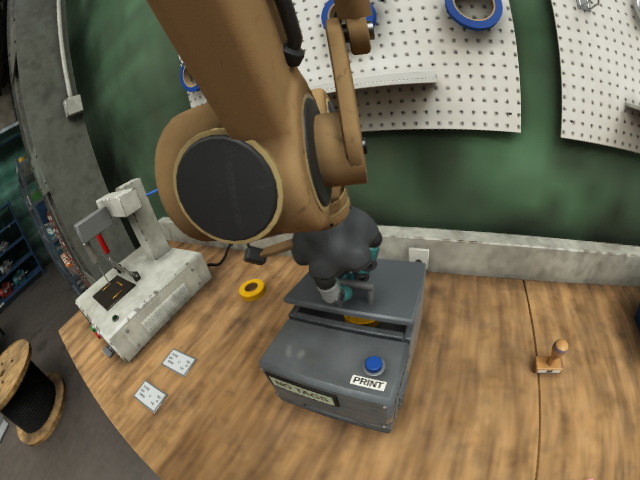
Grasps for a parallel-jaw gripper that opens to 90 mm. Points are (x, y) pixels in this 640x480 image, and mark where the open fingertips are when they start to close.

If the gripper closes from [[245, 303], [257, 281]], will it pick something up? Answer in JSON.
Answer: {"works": true}

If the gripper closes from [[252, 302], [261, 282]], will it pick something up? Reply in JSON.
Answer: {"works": true}

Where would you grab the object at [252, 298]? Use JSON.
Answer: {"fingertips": [[238, 298], [269, 285]]}

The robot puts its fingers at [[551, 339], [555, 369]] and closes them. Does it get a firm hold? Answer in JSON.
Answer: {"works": true}

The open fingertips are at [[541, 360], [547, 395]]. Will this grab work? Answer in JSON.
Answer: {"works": false, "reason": "misses"}

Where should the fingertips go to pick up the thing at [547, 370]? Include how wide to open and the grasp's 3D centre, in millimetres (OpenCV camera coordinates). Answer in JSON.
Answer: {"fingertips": [[538, 352], [571, 355]], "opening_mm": 74, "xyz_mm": [403, 195, 301]}

